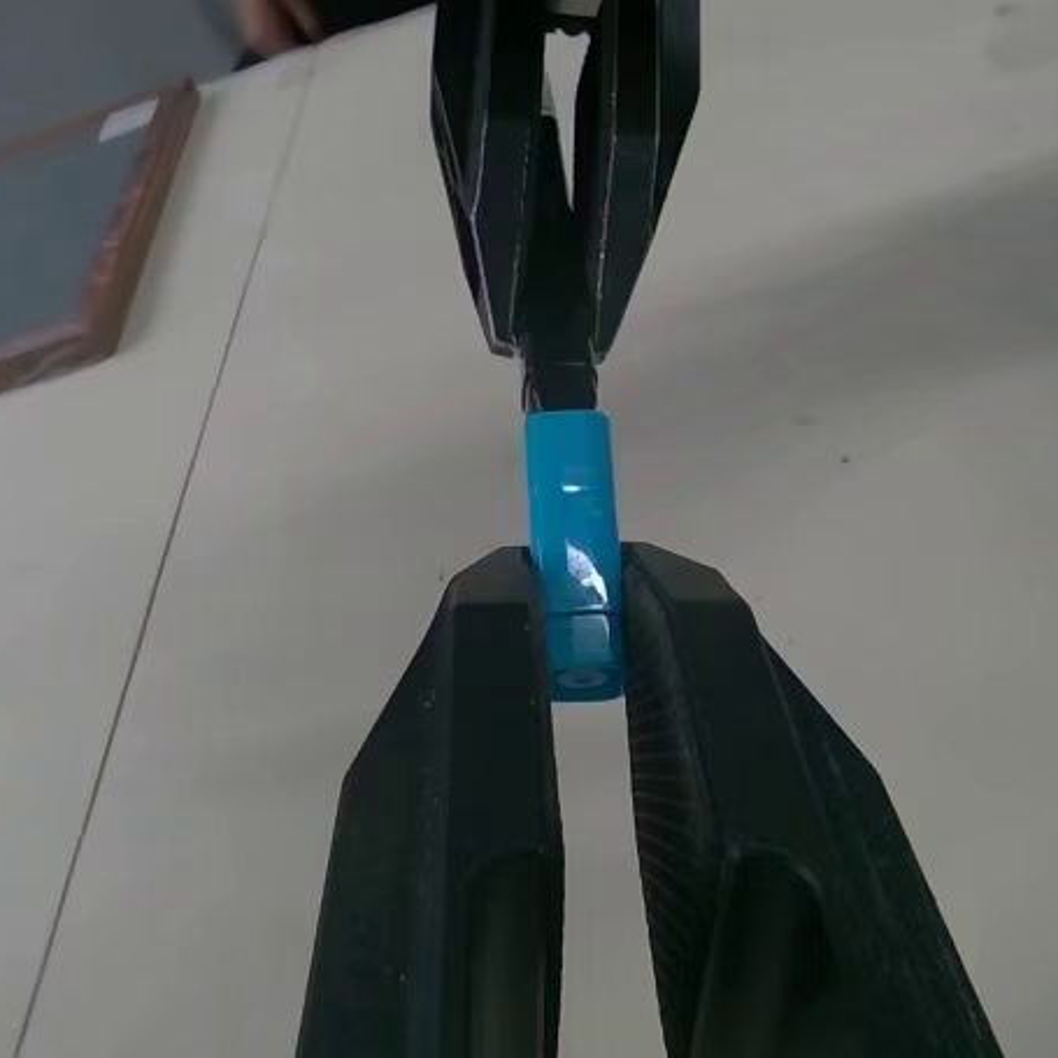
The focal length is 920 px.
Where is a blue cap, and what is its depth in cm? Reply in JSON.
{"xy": [573, 519], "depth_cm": 9.9}
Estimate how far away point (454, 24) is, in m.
0.120
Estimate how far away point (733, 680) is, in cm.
7.2
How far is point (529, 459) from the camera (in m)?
0.104
